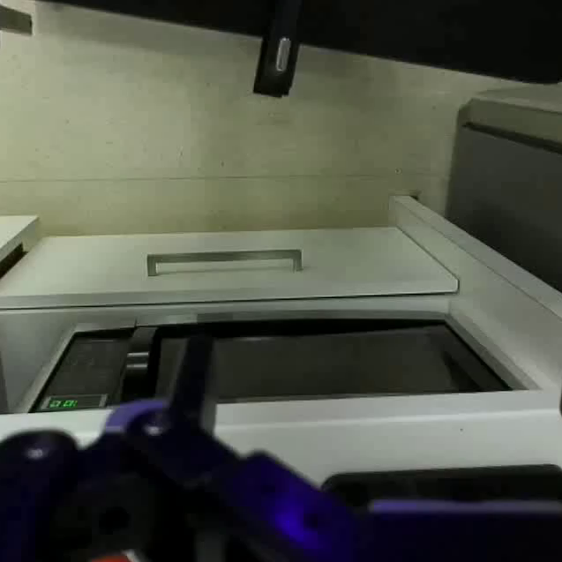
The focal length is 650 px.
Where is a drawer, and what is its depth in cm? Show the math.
Location: (353, 262)
Endpoints: (7, 273), (434, 259)
Size in the image = sqrt((434 - 7)**2 + (273 - 259)**2) = 427 px
True size ~ 67.3 cm
Distance = focal length * true size / size in the image = 650 * 67.3 / 427 = 102.4 cm
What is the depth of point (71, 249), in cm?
112.9
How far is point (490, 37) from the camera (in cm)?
42.5
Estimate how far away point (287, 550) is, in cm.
8.0
